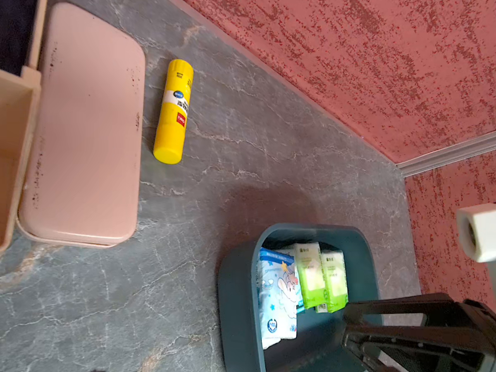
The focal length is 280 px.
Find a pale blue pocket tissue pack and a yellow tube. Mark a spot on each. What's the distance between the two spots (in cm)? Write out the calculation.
Pale blue pocket tissue pack: at (279, 284), depth ≈ 25.3 cm
Yellow tube: at (168, 143), depth ≈ 24.7 cm
Difference in the image plane ≈ 15.4 cm
Depth difference = 25.3 - 24.7 = 0.6 cm
Straight-line distance = √(difference in the image plane² + depth difference²) = √(15.4² + 0.6²) = 15.4 cm
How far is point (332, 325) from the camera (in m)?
0.40
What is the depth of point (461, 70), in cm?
47.8
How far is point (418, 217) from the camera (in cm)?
78.5
